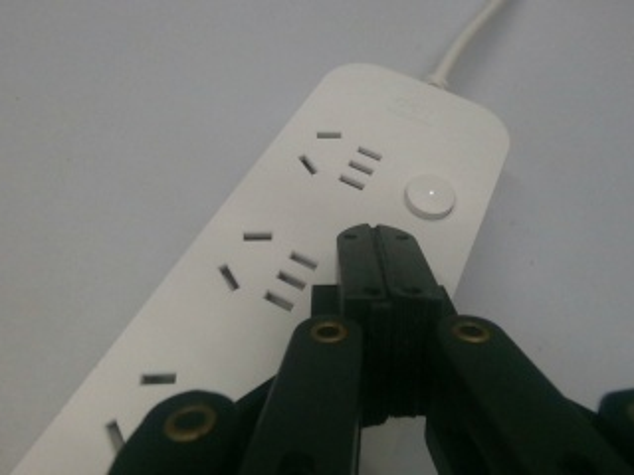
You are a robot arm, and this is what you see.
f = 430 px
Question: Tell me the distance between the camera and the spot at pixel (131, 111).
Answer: Roughly 17.9 cm.

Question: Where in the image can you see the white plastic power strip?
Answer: (302, 268)

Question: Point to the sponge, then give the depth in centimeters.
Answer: Can't see any sponge.

